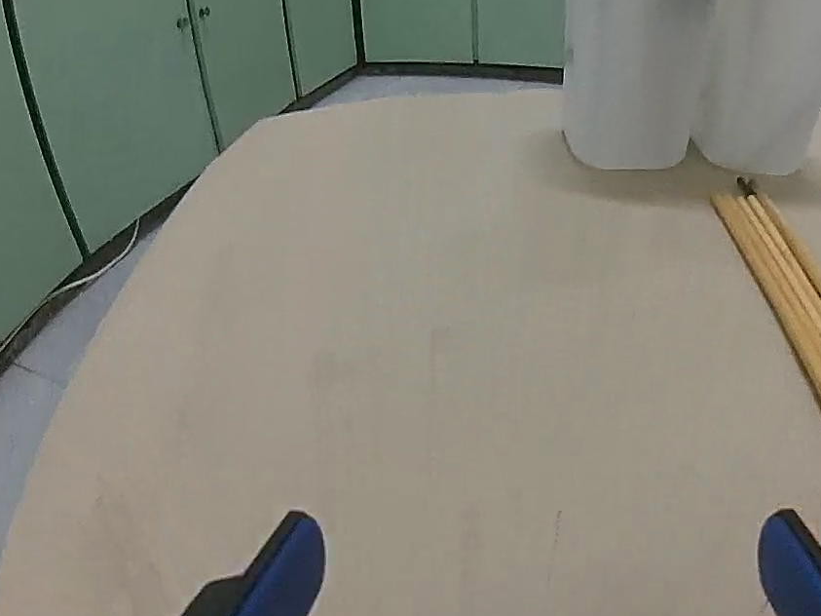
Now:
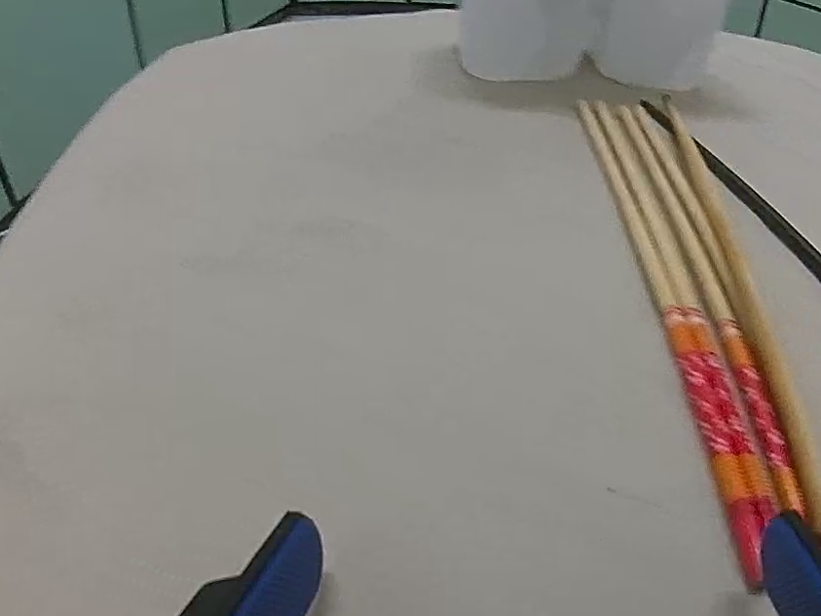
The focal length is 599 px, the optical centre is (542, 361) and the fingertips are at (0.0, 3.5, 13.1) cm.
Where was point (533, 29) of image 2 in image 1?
[644, 118]
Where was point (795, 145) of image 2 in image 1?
out of view
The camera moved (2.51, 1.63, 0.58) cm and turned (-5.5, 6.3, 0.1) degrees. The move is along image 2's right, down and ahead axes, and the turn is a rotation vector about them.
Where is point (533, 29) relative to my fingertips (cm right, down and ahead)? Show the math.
Same point in image 1: (644, 118)
Lens distortion: too large to triangulate
Depth by eye ≈ 26.8 cm
Right of the camera ≈ -0.5 cm
Down from the camera ≈ -16.6 cm
Offset = (right, down, depth) - fingertips = (-0.5, -16.6, 26.8) - (0.0, 3.5, 13.1) = (-0.5, -20.1, 13.7) cm
If I closed now, would that point be between the fingertips? no
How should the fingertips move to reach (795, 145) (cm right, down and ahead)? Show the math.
Same point in image 1: out of view, so can't triangulate
Depth by eye ≈ 28.2 cm
Right of the camera ≈ 13.4 cm
Down from the camera ≈ -11.4 cm
Offset = (right, down, depth) - fingertips = (13.4, -11.4, 28.2) - (0.0, 3.5, 13.1) = (13.4, -14.9, 15.1) cm
If I closed now, would that point be between the fingertips? no
